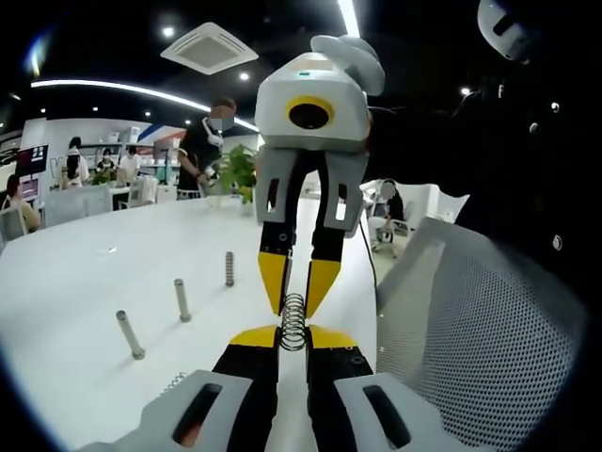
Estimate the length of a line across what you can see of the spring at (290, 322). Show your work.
Actual size ~ 1.6 cm
Edges: (281, 322), (305, 322)
Apparent size = 305 - 281 = 24 px
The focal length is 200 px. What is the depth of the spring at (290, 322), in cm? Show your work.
Distance = focal length * actual size / apparent size = 200 * 1.6 / 24 = 13.3 cm
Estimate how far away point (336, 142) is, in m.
0.129
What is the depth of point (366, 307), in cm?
28.7
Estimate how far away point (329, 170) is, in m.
0.141
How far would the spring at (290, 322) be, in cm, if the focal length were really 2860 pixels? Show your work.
Distance = focal length * actual size / apparent size = 2860 * 1.6 / 24 = 190.7 cm
